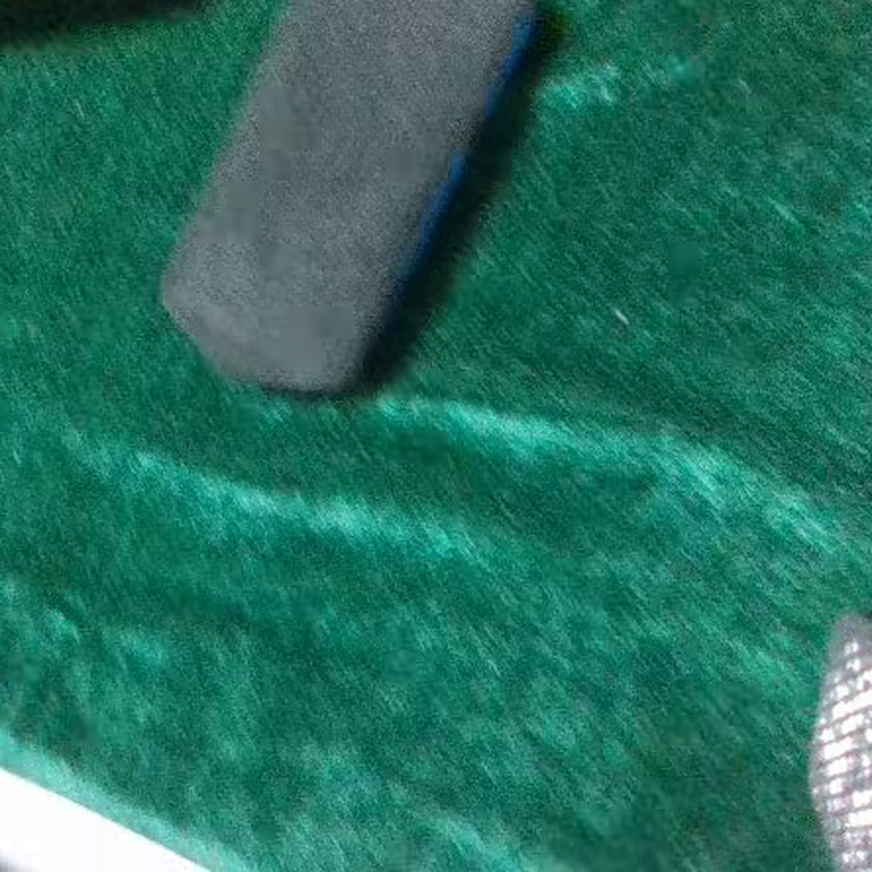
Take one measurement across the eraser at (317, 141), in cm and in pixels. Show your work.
Actual span ≈ 5.3 cm
Edges: (243, 108), (444, 198)
Span in the image = √((444 - 243)² + (198 - 108)²) = 220 px
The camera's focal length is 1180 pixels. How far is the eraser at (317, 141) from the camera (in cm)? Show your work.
Depth = focal length · actual span / span in the image = 1180 · 5.3 / 220 = 28.4 cm
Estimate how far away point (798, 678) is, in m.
0.310
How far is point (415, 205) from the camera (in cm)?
28.0
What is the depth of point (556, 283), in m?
0.303
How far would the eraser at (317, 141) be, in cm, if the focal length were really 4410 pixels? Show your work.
Depth = focal length · actual span / span in the image = 4410 · 5.3 / 220 = 106.2 cm
